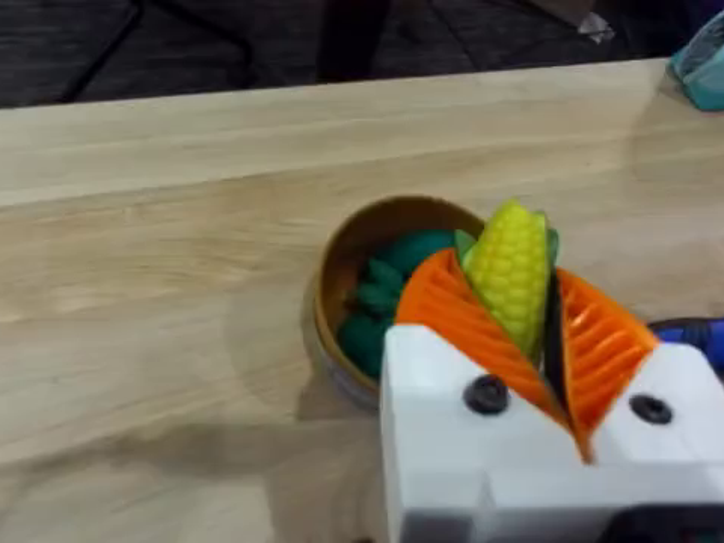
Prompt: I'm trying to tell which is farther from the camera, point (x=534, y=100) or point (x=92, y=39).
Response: point (x=92, y=39)

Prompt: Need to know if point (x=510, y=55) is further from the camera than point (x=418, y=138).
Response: yes

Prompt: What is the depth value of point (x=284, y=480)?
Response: 14.6 in

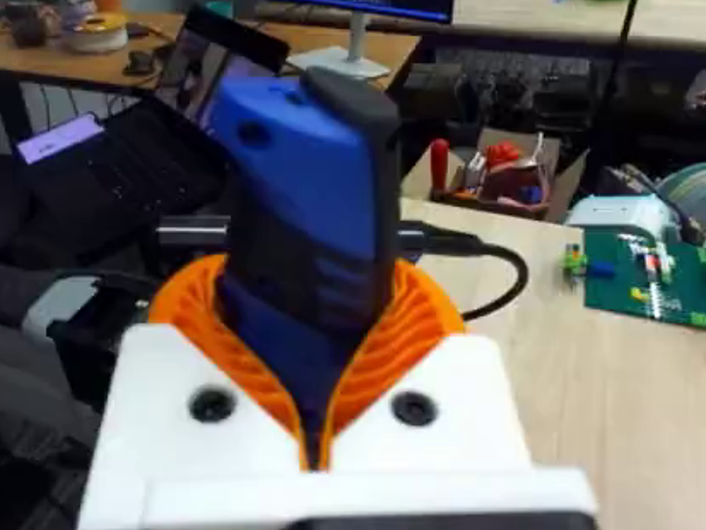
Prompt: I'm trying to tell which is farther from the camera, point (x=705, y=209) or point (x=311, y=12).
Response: point (x=311, y=12)

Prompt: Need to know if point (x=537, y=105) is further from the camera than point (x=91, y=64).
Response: yes

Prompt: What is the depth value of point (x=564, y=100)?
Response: 109.2 in

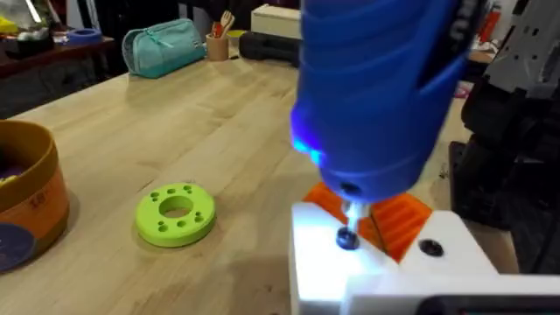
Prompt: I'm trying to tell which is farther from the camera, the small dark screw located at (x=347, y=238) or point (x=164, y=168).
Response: point (x=164, y=168)

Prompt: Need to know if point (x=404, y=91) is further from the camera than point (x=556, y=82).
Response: no

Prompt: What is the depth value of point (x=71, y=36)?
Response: 45.2 in

